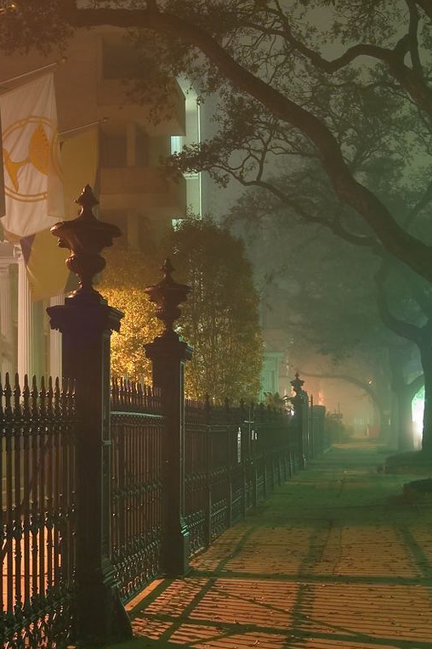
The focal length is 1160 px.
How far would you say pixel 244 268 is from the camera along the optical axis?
127 feet

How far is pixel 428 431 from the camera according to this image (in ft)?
127

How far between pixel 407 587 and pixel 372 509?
9973 millimetres

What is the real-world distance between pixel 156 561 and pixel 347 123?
20.5 metres

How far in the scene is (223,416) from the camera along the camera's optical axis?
1670 cm

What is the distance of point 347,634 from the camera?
8433mm

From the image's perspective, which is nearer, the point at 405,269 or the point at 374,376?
the point at 405,269

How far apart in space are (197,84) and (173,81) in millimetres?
914

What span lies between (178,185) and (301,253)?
44.1 feet

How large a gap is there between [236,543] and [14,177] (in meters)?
9.48

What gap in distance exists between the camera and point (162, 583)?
11.5 metres

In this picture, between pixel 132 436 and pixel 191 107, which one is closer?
pixel 132 436

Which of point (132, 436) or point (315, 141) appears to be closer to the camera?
point (132, 436)

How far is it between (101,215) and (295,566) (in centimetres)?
3231

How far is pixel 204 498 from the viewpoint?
574 inches

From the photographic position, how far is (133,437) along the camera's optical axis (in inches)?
404

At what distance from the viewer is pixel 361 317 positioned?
5308 centimetres

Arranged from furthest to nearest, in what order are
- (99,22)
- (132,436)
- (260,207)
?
(260,207)
(99,22)
(132,436)

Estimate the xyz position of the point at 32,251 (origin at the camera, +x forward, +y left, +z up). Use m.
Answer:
(22.85, 3.59, 1.44)

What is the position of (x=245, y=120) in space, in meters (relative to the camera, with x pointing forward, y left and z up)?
(26.87, -0.68, 4.73)

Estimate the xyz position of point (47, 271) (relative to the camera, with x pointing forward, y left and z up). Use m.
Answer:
(22.91, 3.32, 1.04)

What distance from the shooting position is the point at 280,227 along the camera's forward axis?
42879mm

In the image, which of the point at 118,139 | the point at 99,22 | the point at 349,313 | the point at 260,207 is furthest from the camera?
the point at 349,313
